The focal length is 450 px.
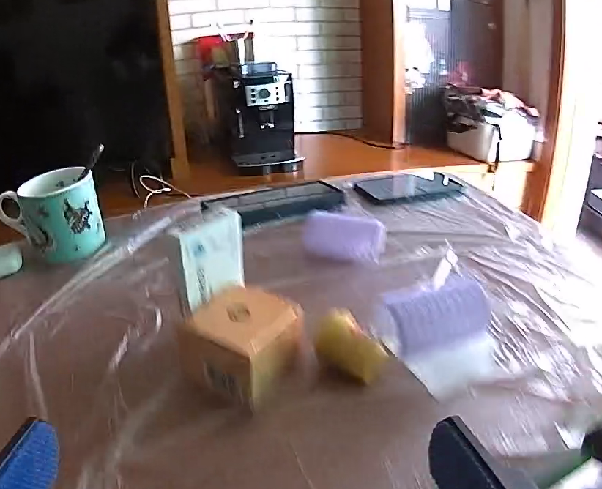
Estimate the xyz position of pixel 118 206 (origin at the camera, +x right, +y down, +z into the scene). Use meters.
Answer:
(-0.534, -0.121, 1.256)

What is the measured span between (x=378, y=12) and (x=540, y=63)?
2.247 ft

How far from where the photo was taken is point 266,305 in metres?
0.28

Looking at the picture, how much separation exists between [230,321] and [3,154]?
136.5 cm

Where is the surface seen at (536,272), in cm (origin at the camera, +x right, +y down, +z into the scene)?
(23.6, 2.1, 40.7)

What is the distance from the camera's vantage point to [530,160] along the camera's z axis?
170.2cm

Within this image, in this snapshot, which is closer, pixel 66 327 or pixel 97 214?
pixel 66 327

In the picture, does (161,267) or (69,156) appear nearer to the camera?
(161,267)

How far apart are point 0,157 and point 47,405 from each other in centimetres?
131.8

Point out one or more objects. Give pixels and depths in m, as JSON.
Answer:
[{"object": "brown box", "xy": [242, 355], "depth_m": 0.242}, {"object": "purple roll", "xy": [440, 315], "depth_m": 0.260}, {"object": "yellow cup", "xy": [348, 348], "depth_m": 0.278}, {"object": "plastic-covered table", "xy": [173, 483], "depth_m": 0.211}, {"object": "white carton", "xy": [209, 260], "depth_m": 0.284}, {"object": "teal mug", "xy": [59, 216], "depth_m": 0.397}]

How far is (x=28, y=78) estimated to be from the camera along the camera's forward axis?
1.14m

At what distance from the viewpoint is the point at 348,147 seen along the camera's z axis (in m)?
1.73

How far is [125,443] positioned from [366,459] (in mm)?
141

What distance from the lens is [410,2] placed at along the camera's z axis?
1.61m

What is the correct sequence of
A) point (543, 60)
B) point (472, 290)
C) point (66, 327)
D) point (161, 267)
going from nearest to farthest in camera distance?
1. point (472, 290)
2. point (66, 327)
3. point (161, 267)
4. point (543, 60)

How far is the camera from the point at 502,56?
1.77 m

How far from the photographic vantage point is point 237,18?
1.63 m

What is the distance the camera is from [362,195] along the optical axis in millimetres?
563
